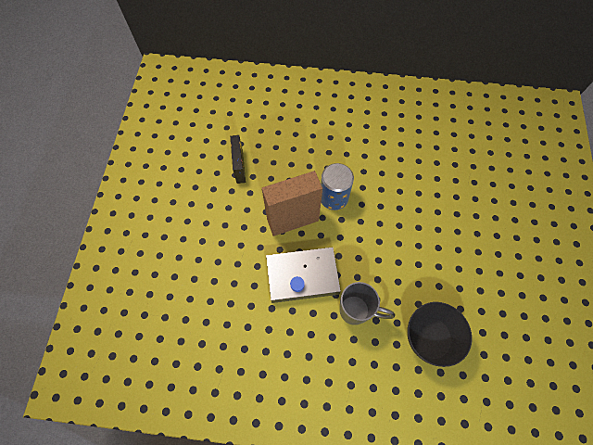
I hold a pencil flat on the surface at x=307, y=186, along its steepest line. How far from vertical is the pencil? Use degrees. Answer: 89 deg
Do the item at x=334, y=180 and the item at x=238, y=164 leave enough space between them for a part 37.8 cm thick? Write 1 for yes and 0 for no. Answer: 0
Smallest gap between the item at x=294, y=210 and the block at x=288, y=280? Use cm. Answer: 5.5 cm
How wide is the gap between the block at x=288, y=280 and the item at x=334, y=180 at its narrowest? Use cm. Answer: 10.6 cm
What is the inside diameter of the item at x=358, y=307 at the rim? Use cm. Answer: 7.3 cm
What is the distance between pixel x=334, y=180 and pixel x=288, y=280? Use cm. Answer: 24.9 cm
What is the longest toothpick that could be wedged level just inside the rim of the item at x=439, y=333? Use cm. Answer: 12.6 cm
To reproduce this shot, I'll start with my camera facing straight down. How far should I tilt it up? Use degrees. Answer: 23 deg
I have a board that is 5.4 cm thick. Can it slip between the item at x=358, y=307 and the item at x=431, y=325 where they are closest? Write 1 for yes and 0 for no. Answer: 0
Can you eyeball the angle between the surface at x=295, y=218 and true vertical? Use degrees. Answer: 0 deg
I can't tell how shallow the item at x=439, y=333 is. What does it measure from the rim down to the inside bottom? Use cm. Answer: 6.6 cm
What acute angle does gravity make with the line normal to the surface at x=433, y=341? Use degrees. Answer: 0 deg
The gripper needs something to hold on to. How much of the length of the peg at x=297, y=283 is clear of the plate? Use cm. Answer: 1.5 cm
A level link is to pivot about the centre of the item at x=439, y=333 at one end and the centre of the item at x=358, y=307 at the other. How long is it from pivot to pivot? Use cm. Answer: 17.5 cm
